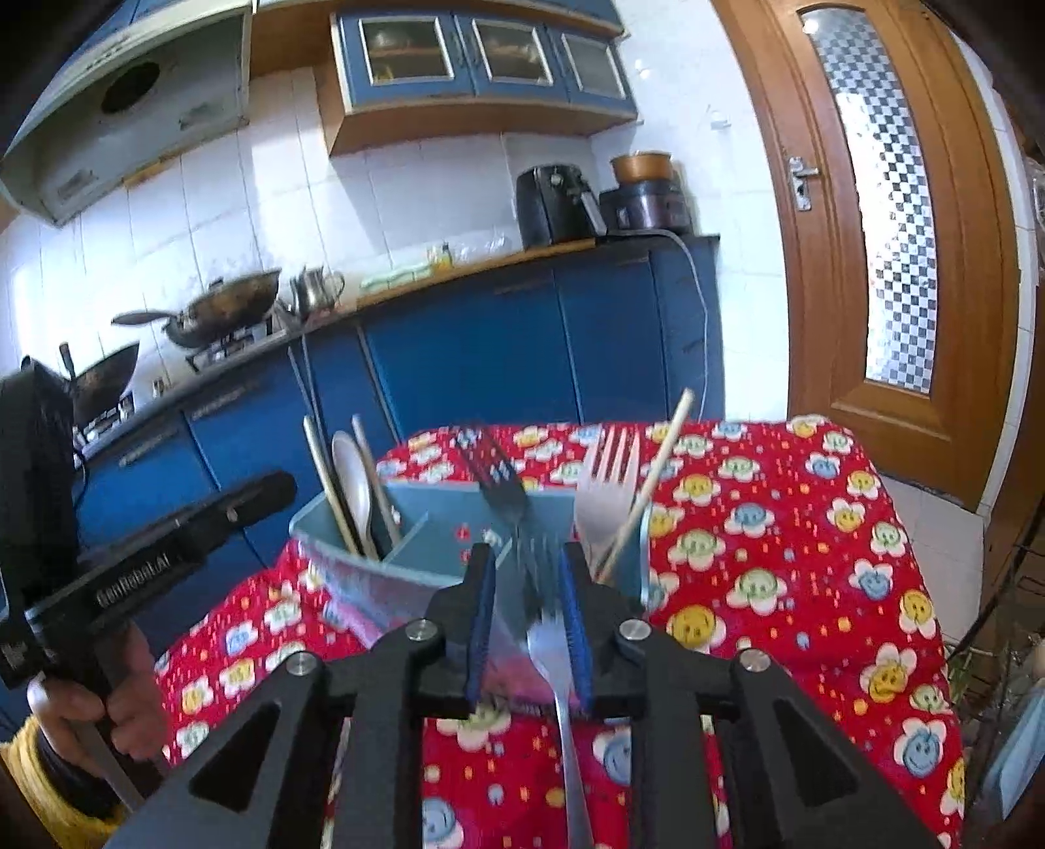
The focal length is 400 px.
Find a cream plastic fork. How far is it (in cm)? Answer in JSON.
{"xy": [604, 499], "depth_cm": 17.3}
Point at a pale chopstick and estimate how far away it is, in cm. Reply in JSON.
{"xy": [661, 458], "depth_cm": 15.1}
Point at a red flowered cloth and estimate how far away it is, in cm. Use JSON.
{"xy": [782, 549], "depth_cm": 23.6}
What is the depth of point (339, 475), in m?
0.236
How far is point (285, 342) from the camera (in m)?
0.606
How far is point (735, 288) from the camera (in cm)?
124.3
